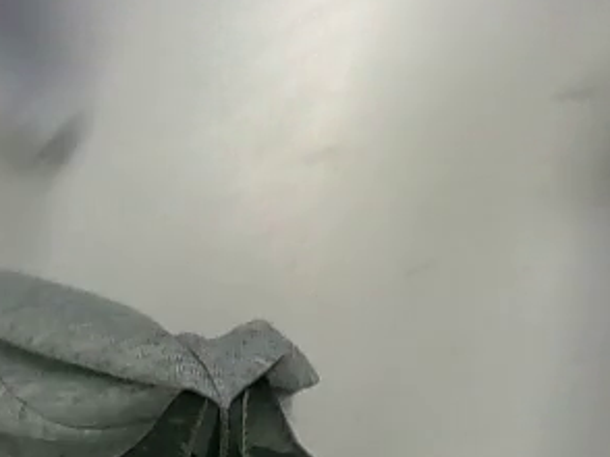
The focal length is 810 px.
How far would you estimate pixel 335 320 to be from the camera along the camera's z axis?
33.1 cm

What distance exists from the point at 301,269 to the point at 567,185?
0.11 metres

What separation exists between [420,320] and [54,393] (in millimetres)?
150

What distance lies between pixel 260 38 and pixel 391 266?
10.8 cm

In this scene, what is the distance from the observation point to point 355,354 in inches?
12.99

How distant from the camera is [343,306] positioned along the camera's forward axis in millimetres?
332

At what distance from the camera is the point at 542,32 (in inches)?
13.67

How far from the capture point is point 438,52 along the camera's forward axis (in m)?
0.34

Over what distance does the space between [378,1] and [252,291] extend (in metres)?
0.13

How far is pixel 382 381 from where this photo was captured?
32.9 cm

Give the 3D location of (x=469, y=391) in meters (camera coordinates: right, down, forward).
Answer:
(0.067, 0.067, 0.331)

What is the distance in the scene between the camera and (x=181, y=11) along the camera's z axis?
343 millimetres

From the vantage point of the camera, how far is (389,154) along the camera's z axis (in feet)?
1.11

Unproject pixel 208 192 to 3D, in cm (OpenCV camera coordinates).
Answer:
(-4.0, -1.5, 33.5)

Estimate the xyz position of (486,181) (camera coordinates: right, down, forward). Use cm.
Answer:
(7.4, -1.9, 34.0)

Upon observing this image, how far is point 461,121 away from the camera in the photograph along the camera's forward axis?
1.122ft

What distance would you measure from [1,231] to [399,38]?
0.597ft

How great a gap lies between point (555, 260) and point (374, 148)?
0.09 m
